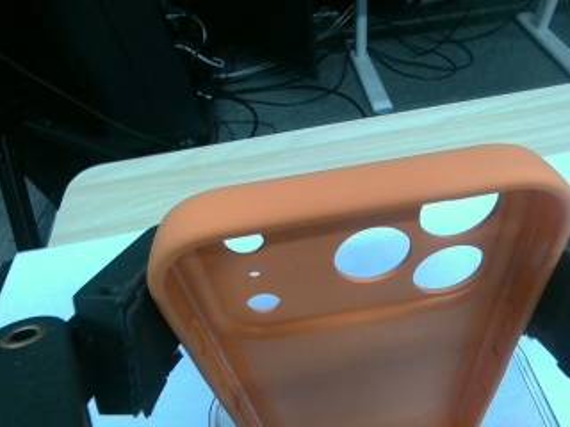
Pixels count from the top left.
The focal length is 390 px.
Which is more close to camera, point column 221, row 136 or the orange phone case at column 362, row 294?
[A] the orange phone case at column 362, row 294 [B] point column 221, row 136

[A]

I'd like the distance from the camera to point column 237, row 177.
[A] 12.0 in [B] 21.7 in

[A]

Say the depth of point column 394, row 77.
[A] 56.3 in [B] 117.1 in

[A]

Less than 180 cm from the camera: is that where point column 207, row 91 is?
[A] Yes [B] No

[A]

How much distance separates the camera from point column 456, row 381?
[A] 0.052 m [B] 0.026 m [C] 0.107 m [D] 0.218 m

[C]

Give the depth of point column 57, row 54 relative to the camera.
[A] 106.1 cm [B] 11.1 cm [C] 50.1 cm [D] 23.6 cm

[A]

